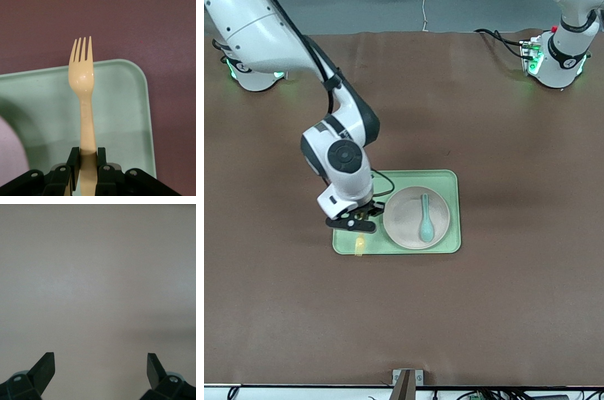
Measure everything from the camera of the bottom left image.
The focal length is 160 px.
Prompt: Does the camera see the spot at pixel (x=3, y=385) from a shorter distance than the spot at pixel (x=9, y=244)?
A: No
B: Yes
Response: B

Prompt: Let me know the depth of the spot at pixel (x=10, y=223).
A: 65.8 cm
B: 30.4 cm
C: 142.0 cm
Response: A

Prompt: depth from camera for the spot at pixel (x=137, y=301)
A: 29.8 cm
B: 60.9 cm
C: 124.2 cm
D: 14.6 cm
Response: B

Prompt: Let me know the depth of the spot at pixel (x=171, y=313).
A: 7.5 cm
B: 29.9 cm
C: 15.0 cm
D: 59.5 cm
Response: D

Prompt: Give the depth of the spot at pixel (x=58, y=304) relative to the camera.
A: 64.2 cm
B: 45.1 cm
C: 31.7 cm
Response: A

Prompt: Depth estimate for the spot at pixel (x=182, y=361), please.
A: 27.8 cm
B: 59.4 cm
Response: B

